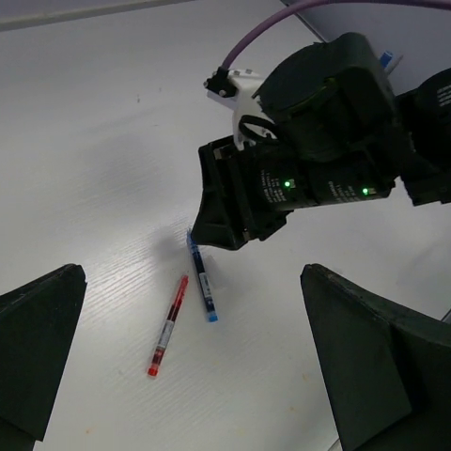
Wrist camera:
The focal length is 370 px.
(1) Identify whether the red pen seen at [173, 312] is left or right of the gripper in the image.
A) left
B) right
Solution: A
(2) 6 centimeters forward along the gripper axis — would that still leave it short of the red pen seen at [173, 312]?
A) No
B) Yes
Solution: B
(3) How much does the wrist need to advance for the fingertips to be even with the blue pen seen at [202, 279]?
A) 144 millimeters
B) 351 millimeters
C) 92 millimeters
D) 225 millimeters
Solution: A
